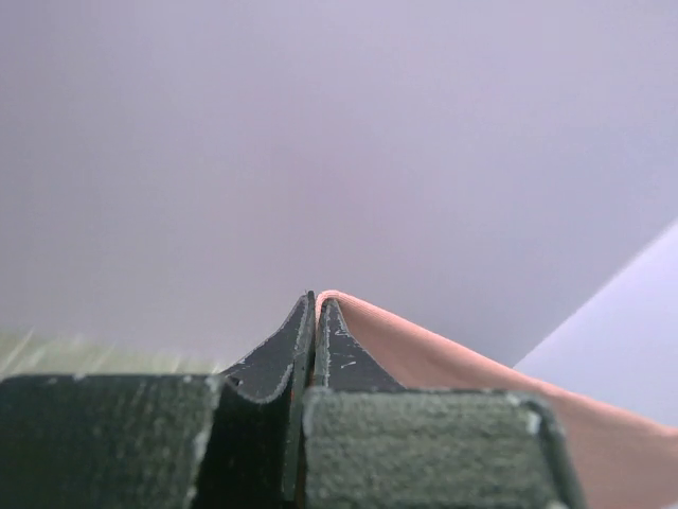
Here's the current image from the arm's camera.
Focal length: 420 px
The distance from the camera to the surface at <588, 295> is 36.7 inches.
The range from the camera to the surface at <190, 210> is 23.1 inches.
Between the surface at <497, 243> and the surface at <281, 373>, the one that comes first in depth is the surface at <281, 373>.
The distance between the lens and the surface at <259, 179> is 22.9 inches.
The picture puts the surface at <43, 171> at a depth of 20.1 inches.
